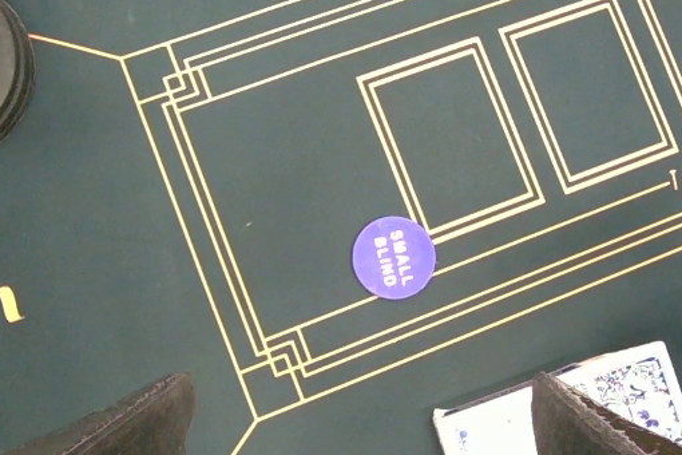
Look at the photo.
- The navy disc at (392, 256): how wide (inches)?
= 1.9
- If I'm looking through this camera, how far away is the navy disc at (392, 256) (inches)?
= 12.9
